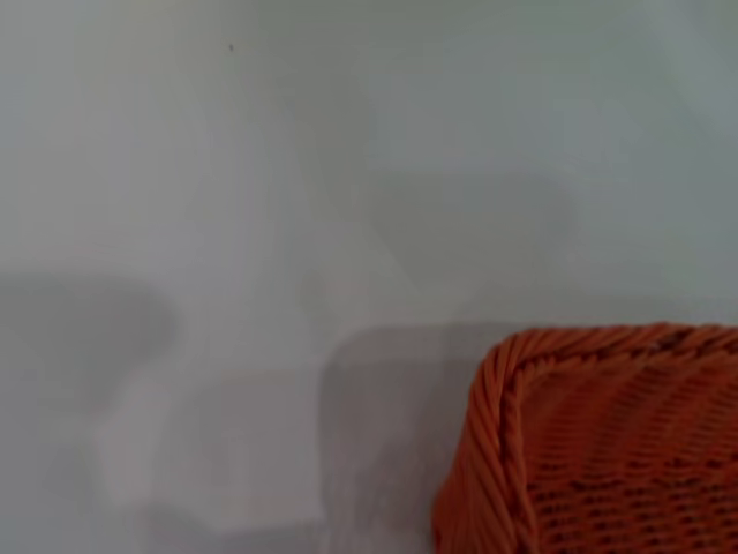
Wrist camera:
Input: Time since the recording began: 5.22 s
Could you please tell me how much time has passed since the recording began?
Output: 5.22 seconds have passed since the recording began.
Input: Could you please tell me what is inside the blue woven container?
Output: The woven container is orange-red, not blue.
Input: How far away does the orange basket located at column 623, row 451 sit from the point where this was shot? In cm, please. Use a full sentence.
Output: The scene depth at the orange basket located at column 623, row 451 is 30.6 centimeters.
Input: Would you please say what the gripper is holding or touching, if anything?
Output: No gripper or held object is visible.
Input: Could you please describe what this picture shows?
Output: The corner of an orange-red woven basket sits at the lower right on a plain pale grey surface with soft shadows.
